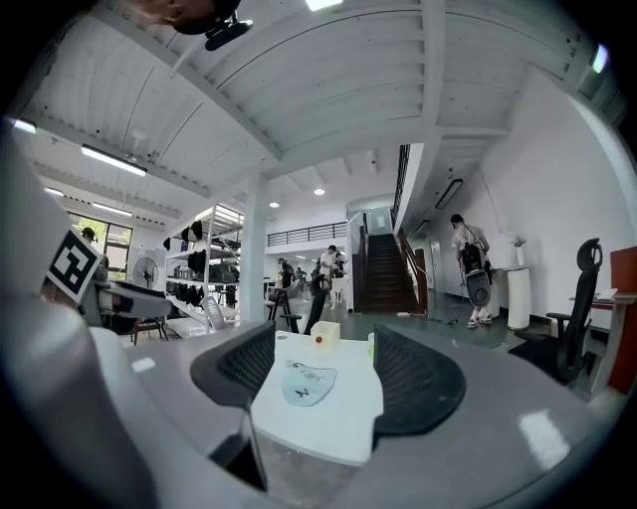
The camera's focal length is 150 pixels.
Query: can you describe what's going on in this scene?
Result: it's a wide fisheye view of a bright indoor space with white walls and a white beamed ceiling. the black gripper fingers are over a white table with a pale bluish item and a small yellowish block on it. in the background there's a dark staircase, shelves full of dark items, office chairs and a few people.
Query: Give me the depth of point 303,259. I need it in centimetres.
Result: 666
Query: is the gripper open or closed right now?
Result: it's open
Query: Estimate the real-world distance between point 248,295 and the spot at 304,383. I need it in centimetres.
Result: 161
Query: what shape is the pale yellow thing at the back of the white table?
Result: boxy, like a cube
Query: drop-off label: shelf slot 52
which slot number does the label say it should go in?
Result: slot 52
